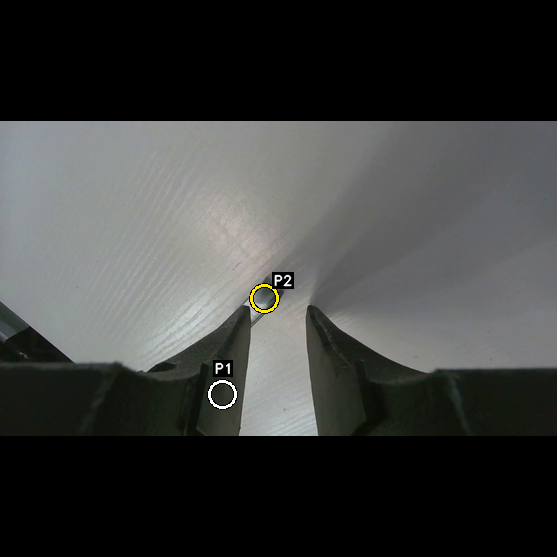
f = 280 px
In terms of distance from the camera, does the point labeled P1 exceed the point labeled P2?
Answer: No
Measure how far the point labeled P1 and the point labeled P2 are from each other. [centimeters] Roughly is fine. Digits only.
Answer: 8
